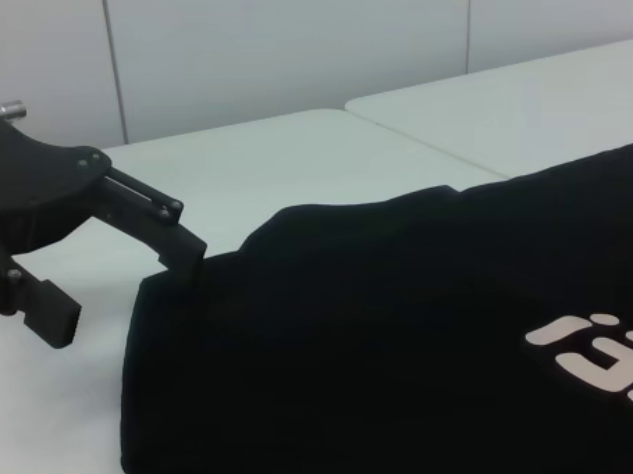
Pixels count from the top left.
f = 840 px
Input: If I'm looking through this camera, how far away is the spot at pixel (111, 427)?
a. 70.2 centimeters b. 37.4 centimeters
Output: b
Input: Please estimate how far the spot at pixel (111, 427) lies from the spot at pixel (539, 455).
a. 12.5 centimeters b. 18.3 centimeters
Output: b
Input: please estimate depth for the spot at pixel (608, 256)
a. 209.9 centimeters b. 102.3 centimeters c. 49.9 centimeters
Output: c
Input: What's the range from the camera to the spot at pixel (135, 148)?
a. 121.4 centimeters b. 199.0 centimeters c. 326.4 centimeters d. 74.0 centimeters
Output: d
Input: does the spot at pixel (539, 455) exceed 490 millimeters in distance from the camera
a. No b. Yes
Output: a
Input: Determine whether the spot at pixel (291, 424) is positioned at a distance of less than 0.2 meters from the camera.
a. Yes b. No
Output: b
